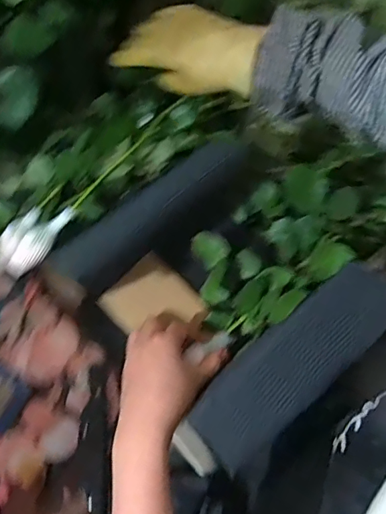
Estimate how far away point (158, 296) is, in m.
0.523
